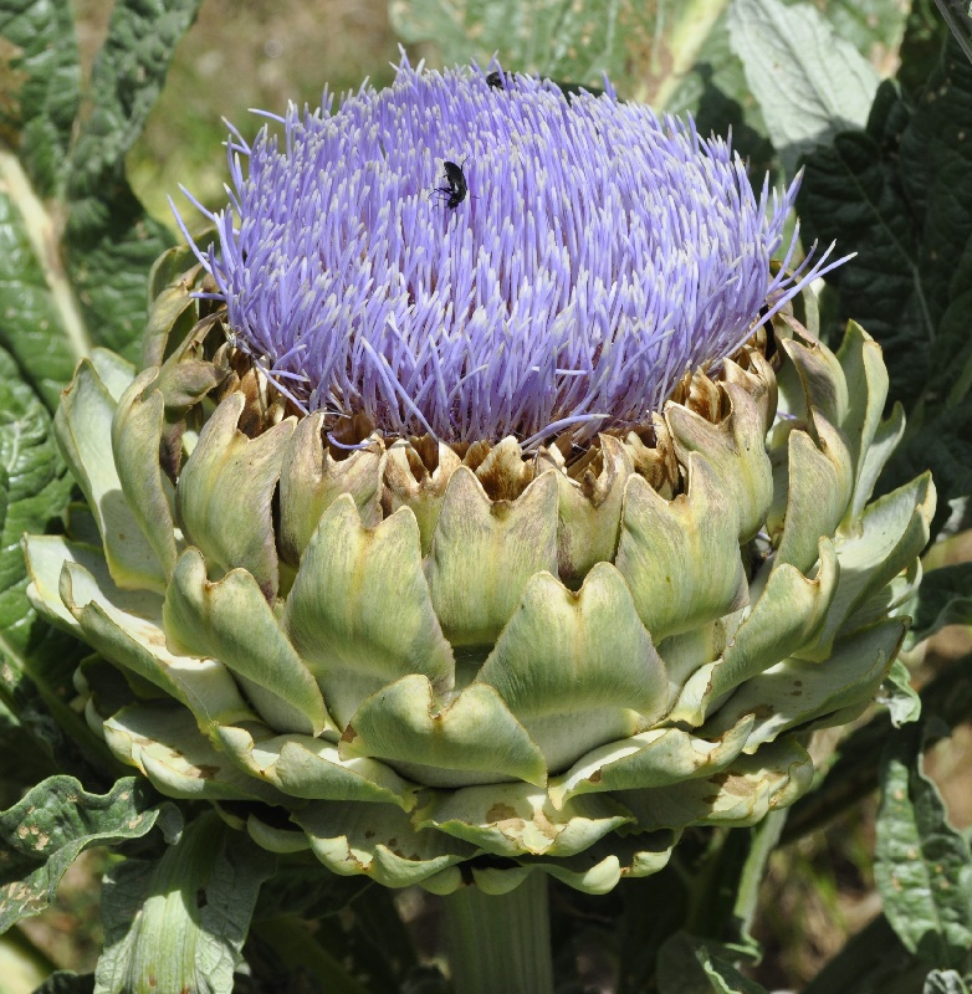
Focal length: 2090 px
Does point (658, 72) or point (684, 433) sit farther from the camera? Tell me briefly.
Point (658, 72), by depth.
Estimate how far the artichoke flower at (484, 495) lies from the fuzzy purple disc florets at (494, 261) in the physical scene. Report lengths in inches. Tell me briefly.
Best guess: 1.5 inches.
I want to know how far the fuzzy purple disc florets is from the camera. Report lengths in inches. Tell me briefly.
Roughly 11.9 inches from the viewpoint.
What's the z-distance of the artichoke flower from the camera? Report lengths in inches. Tell me briefly.
Close to 11.2 inches.
Can you tell how far point (506, 594) is from the camera? Report lengths in inches. Tell me briefly.
Close to 11.2 inches.
